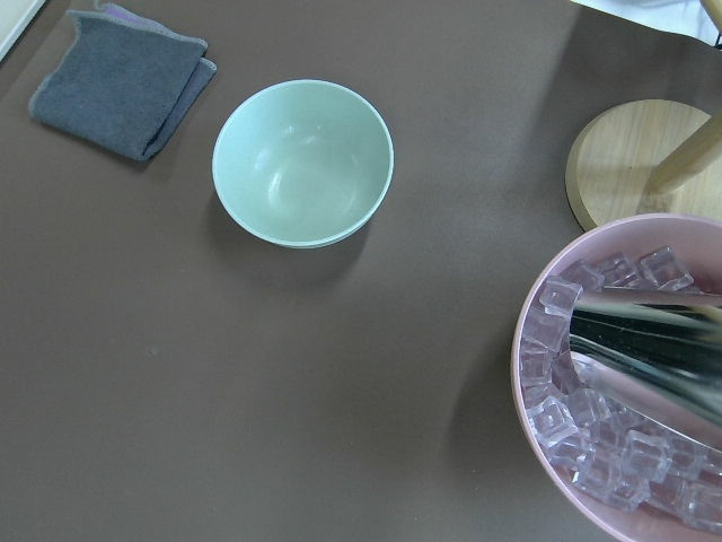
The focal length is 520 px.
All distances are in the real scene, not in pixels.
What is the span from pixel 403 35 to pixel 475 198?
169 millimetres

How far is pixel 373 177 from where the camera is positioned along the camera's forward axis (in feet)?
1.338

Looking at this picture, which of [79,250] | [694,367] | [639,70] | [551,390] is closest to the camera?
[694,367]

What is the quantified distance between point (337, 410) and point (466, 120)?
0.870 feet

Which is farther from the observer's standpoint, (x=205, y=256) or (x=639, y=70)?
(x=639, y=70)

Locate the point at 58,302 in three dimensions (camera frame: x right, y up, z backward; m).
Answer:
(-0.245, -0.026, -0.419)

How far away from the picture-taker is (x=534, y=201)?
0.430 meters

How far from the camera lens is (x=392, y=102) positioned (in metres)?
0.457

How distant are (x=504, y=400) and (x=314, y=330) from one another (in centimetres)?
15.4

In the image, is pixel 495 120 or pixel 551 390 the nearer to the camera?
pixel 551 390

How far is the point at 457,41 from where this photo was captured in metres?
0.471

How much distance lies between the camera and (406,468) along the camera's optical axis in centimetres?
37.9

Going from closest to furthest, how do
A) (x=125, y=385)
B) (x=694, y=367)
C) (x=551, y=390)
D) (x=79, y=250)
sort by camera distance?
(x=694, y=367)
(x=551, y=390)
(x=125, y=385)
(x=79, y=250)

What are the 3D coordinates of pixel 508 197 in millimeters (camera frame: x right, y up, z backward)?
(121, 60, -432)

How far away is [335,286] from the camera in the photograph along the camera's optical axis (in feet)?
1.365

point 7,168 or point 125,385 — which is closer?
point 125,385

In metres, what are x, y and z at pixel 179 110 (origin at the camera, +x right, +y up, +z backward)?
(-0.159, 0.139, -0.454)

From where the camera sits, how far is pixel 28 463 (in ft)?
1.271

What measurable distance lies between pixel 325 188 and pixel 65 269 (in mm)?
222

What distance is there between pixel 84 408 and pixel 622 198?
1.478 ft

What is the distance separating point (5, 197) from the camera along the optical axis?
1.458ft

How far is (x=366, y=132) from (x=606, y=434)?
0.270m

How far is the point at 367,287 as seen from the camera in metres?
0.415
